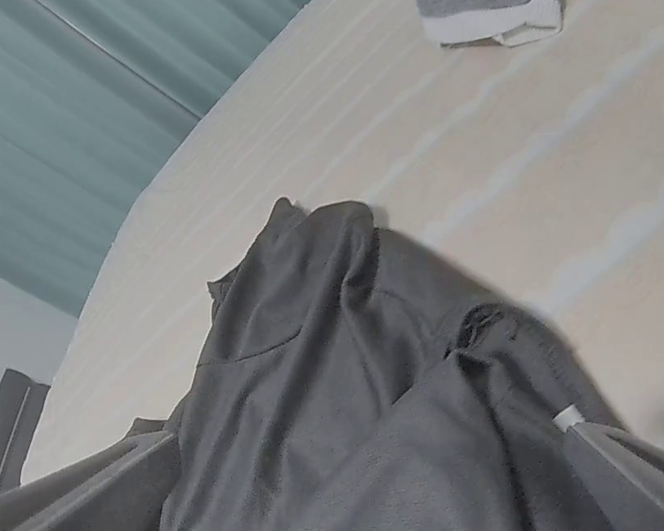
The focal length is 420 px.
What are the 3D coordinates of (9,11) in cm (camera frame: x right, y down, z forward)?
(-124.4, -91.7, 121.3)

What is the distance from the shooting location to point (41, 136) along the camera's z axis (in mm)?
1608

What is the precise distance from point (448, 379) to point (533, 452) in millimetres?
42

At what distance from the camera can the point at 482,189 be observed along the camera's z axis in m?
0.223

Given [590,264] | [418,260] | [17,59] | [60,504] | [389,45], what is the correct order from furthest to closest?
[17,59] > [389,45] > [418,260] > [590,264] > [60,504]

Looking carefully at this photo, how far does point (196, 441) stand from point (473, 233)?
9.47 inches

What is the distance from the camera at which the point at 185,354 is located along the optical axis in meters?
0.421

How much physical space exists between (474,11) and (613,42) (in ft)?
0.386

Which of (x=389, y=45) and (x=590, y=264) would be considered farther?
(x=389, y=45)

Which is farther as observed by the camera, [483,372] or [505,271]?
[505,271]

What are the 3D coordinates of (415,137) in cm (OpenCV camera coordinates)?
(6.1, -9.4, 29.9)

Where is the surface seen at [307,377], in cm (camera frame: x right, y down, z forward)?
(-1.5, 6.5, 24.6)

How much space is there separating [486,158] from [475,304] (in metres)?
0.101

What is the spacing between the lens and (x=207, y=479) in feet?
0.880

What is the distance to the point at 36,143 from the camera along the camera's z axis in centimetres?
162.6

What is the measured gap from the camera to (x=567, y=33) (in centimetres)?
22.6

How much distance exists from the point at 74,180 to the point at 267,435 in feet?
6.509

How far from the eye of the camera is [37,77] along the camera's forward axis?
1.416 metres

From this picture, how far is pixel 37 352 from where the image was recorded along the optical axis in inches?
85.61

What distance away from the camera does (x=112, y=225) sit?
198.8 cm

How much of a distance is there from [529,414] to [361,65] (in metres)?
0.434

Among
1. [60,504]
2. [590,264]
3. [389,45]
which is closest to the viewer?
[60,504]

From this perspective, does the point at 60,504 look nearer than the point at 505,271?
Yes
